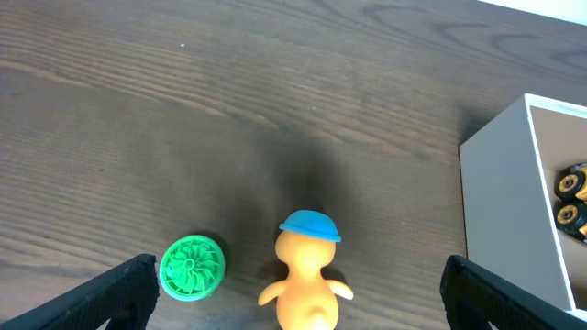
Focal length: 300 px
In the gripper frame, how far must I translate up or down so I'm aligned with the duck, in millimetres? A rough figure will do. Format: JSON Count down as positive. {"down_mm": 116}
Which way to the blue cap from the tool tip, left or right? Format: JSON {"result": "right"}
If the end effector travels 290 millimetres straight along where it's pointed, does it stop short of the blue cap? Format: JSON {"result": false}
